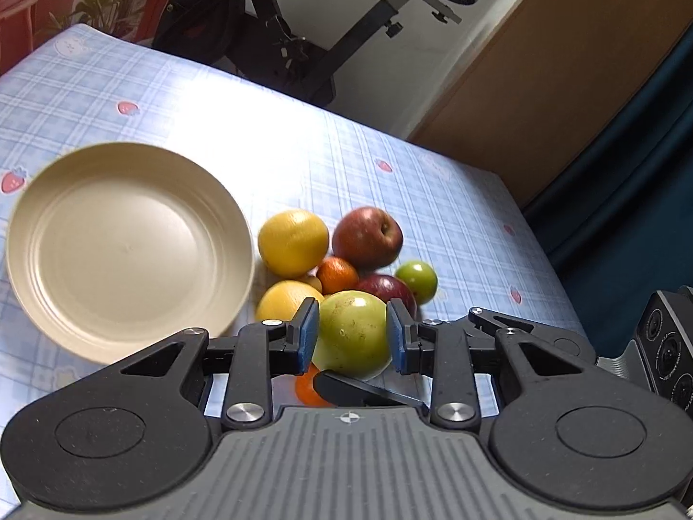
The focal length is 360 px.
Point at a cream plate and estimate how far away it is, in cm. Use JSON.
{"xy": [119, 243], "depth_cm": 22.8}
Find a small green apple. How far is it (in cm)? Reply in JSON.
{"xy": [417, 276], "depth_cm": 32.9}
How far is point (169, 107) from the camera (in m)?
0.354
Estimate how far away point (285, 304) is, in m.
0.222
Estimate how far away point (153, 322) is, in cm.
20.9
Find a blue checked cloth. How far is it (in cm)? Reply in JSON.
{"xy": [167, 113], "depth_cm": 34.7}
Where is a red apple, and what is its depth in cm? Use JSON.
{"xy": [368, 238], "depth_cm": 31.0}
